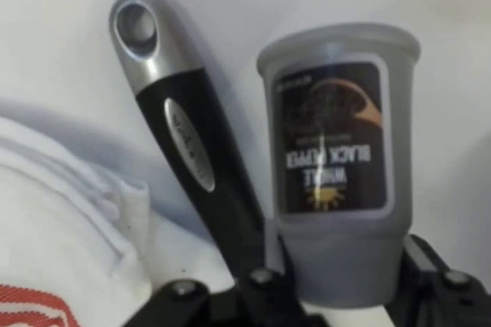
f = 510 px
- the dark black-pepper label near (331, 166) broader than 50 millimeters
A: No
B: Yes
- A
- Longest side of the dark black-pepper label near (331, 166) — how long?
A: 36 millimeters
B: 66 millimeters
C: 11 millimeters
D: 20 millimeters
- A
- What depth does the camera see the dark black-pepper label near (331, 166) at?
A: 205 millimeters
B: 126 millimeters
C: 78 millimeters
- B
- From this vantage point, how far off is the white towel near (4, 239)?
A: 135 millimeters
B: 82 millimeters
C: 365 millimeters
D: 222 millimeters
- D
